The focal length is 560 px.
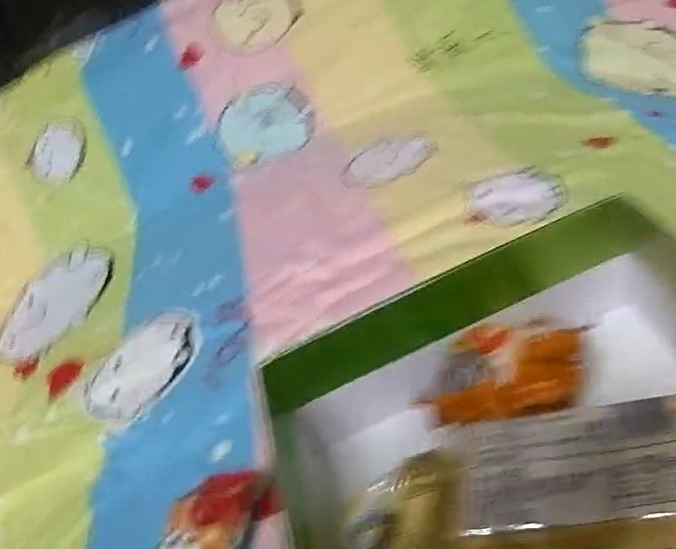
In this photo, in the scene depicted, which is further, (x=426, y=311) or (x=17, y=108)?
(x=17, y=108)

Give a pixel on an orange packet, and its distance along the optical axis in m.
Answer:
(510, 370), 0.223 m

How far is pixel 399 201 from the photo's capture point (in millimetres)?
434

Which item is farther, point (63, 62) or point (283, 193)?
point (63, 62)

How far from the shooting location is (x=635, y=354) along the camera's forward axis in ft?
0.84

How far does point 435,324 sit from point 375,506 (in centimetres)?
9.2

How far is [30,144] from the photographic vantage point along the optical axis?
0.60 meters

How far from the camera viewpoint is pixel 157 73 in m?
0.60

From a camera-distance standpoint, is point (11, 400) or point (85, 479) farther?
point (11, 400)

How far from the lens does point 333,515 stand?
22.6cm

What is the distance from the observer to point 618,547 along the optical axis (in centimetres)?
15.2

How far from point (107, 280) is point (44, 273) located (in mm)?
125

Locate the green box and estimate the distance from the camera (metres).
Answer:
(437, 293), 0.252 metres

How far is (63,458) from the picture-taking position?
35.5cm

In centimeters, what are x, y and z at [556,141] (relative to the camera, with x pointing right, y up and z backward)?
(18.2, 11.6, -43.5)

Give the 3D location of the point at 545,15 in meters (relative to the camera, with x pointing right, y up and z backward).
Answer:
(0.231, 0.285, -0.532)

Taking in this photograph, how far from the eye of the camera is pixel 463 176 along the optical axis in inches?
17.04

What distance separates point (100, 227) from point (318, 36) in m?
0.33

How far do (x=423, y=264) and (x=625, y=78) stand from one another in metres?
0.34

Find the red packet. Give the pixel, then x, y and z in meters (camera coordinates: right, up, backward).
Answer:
[209,543], at (-0.060, -0.129, -0.244)
